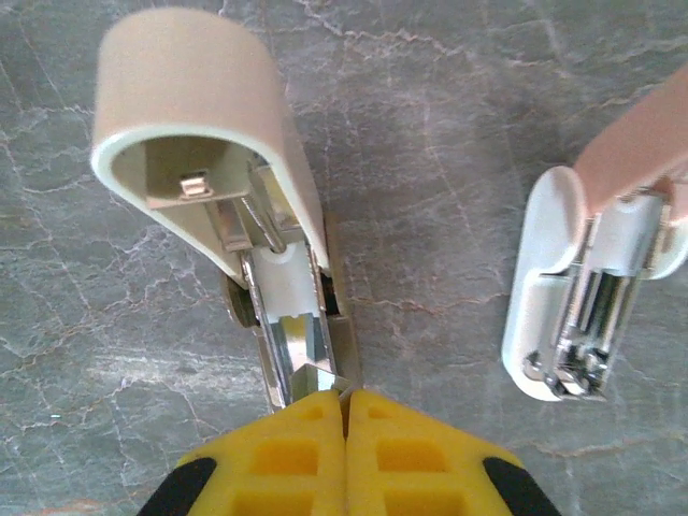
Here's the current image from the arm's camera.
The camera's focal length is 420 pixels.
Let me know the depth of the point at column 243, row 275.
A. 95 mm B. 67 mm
A
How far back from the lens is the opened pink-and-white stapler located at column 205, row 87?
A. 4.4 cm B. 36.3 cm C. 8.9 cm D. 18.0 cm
A
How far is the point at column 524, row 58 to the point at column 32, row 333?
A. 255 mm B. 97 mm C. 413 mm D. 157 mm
D
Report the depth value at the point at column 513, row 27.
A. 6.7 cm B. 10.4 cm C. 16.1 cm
B
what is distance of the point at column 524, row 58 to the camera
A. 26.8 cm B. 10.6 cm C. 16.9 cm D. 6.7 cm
B
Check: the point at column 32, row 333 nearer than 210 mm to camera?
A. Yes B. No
A
